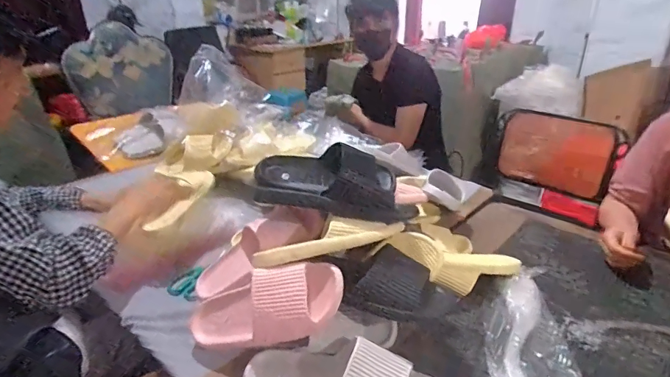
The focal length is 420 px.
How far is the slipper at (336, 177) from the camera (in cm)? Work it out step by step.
Edges: (254, 178), (415, 206)
True size across the line of sight ≈ 30.6 cm
Size in the image = √((415 − 254)² + (206 − 178)²) = 163 px
Distance = focal length × true size ÷ size in the image = 420 × 30.6 ÷ 163 = 78.8 cm
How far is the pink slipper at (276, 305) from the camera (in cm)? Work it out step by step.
Edges: (191, 318), (341, 297)
True size across the line of sight ≈ 23.5 cm
Size in the image = √((341 − 191)² + (318 − 297)²) = 151 px
Distance = focal length × true size ÷ size in the image = 420 × 23.5 ÷ 151 = 65.4 cm
